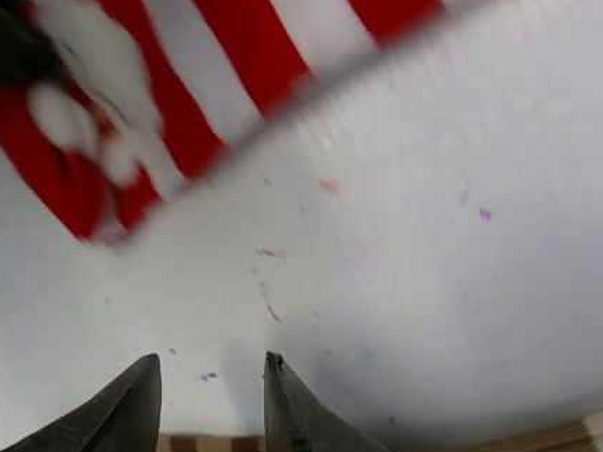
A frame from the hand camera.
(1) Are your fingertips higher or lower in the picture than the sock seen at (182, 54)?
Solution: lower
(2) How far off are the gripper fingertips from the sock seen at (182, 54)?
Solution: 8.6 centimetres
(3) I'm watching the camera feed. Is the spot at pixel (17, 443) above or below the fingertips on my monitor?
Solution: below
